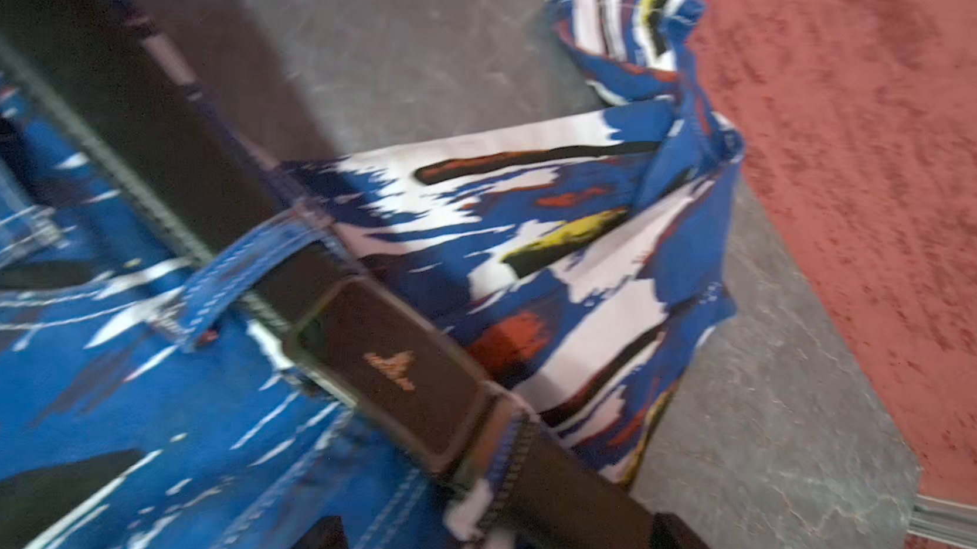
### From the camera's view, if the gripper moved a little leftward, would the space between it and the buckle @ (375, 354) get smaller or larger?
Smaller.

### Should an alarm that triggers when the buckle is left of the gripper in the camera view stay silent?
No.

